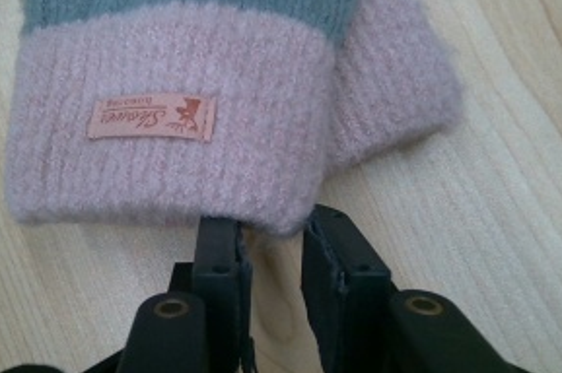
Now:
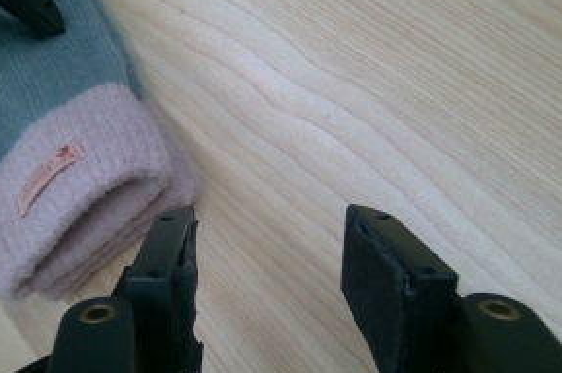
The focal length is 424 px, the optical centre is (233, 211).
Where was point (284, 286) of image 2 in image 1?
[489, 302]
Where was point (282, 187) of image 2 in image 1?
[533, 170]
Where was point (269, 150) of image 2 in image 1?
[533, 111]
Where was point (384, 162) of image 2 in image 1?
out of view
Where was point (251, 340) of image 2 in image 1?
hidden
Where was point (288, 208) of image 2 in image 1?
[530, 203]
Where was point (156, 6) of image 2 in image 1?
out of view
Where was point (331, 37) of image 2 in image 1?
out of view
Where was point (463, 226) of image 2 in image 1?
out of view
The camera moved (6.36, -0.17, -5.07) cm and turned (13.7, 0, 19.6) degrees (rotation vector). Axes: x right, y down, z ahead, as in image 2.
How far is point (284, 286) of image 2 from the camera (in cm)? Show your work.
Match in image 1: (489, 302)
Lens distortion: small
With the camera's turn undone = (489, 302) rotated by (-13.7, 0, -19.6) degrees = (538, 313)
Parallax in x = 538 - 284 = 254 px
Pixels from centre = 538 - 233 = 305 px
Depth = (focal length * move right - pixels from centre * move ahead) / parallax = (424 * 6.36 - 305 * (-5.07)) / 254 = (2696.64 - (-1546.35)) / 254 = 4242.99 / 254 = 16.7 cm
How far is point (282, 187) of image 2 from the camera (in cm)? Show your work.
Match in image 1: (533, 170)
Lens distortion: small
With the camera's turn undone = (533, 170) rotated by (-13.7, 0, -19.6) degrees = (513, 173)
Parallax in x = 513 - 282 = 231 px
Pixels from centre = 513 - 233 = 280 px
Depth = (focal length * move right - pixels from centre * move ahead) / parallax = (424 * 6.36 - 280 * (-5.07)) / 231 = (2696.64 - (-1419.6)) / 231 = 4116.24 / 231 = 17.8 cm
